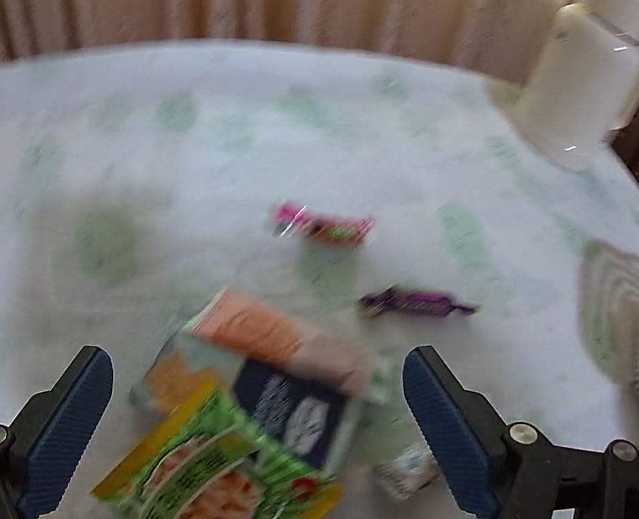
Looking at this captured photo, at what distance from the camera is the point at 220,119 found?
0.351 m

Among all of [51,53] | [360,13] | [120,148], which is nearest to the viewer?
[120,148]

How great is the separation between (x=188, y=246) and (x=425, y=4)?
0.906 m

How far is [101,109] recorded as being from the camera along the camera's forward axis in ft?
1.099

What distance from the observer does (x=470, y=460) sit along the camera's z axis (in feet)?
0.253

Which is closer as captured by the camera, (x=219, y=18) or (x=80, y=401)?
(x=80, y=401)

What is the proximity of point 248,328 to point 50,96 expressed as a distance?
1.096 feet

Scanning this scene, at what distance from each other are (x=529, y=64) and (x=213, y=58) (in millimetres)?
990

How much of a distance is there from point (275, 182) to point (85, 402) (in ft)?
0.820

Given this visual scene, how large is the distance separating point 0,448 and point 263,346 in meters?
0.162

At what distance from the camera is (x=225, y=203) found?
293 millimetres

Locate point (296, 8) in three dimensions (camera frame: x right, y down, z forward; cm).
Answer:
(-3.0, -50.1, 70.1)

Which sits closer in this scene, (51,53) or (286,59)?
(286,59)

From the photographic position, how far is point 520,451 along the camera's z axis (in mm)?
71

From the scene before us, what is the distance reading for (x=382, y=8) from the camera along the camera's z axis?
777 millimetres

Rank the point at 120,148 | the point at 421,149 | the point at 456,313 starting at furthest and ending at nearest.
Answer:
the point at 421,149 → the point at 120,148 → the point at 456,313

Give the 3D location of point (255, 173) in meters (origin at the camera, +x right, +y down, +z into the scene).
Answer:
(-0.051, -0.069, 0.316)

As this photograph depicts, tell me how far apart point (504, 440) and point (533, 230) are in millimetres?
320

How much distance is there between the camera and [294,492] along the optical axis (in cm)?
16.8

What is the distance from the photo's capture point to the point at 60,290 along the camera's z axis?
8.84 inches

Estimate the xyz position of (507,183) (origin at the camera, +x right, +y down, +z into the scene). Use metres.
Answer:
(0.195, -0.074, 0.379)

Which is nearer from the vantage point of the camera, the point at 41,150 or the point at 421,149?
the point at 41,150

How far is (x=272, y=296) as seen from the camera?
0.257 metres
